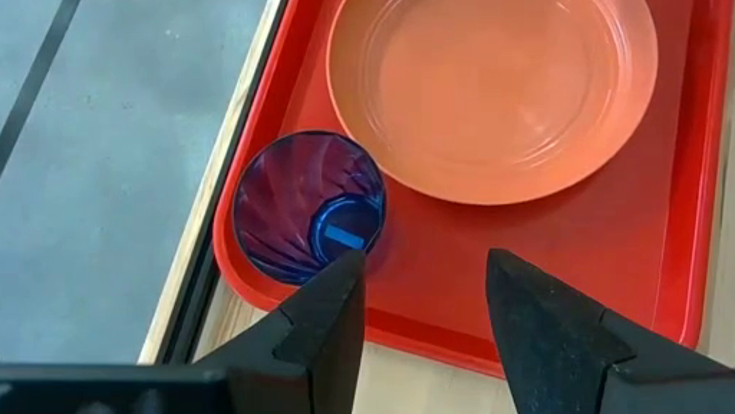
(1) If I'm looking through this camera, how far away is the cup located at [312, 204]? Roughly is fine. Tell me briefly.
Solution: Close to 0.36 m.
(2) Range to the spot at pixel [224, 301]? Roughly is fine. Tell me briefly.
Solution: About 0.38 m.
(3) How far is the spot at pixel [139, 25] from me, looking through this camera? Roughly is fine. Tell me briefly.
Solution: Looks like 1.57 m.
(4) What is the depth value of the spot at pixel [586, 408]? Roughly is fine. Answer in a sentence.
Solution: I'd estimate 0.06 m.
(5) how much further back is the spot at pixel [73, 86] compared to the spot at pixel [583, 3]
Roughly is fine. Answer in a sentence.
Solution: The spot at pixel [73, 86] is 1.19 m farther back.
